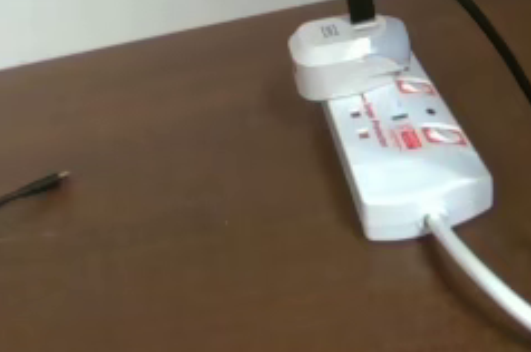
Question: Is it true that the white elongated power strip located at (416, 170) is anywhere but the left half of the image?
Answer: Yes

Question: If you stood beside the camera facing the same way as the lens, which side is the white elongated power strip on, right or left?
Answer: Right

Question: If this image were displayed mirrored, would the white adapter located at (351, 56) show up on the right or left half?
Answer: Left

